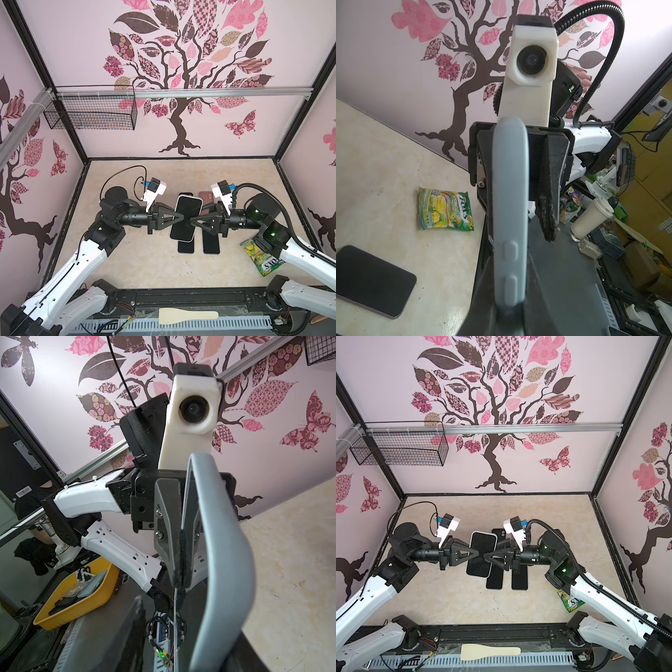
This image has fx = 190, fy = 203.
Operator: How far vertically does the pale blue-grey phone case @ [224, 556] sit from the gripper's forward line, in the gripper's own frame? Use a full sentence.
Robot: The vertical component of the pale blue-grey phone case @ [224, 556]'s offset from the gripper axis, in the wrist image, is 0.053 metres up.
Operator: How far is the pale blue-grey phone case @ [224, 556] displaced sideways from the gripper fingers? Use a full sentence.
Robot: The horizontal offset in the image from the tool tip to the pale blue-grey phone case @ [224, 556] is 0.013 metres to the right.
